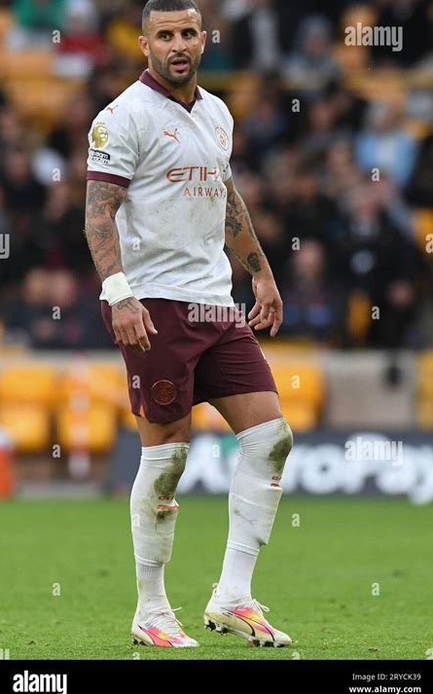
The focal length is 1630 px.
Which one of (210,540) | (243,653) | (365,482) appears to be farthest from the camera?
(365,482)

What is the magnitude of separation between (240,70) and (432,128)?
2329mm

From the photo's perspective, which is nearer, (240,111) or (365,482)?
(365,482)

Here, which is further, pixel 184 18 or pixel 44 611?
pixel 44 611

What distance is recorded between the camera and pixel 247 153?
16989mm

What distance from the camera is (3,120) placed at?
1685 centimetres

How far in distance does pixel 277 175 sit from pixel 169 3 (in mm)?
10432

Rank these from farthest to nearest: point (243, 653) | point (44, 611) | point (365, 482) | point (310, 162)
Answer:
point (310, 162) > point (365, 482) > point (44, 611) > point (243, 653)

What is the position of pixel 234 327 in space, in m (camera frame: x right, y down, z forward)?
(0.08, -0.08, 6.74)

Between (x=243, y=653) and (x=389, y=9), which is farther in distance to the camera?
(x=389, y=9)

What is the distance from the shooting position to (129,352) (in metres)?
6.47

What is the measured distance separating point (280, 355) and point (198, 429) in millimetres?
1386

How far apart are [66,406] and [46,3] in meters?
5.03

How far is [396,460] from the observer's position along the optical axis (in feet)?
46.6

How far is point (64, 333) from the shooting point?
15914 millimetres

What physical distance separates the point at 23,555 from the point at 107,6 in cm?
953

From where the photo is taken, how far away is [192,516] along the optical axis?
12843 millimetres

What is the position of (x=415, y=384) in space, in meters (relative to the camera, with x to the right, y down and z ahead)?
(1.92, 0.37, 15.74)

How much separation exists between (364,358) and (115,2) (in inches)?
208

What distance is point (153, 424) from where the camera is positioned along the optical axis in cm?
653

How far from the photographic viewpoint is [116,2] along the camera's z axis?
59.8 ft

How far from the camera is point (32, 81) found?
18.2m

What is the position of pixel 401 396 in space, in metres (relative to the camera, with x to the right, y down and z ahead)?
(1.79, 0.48, 15.81)
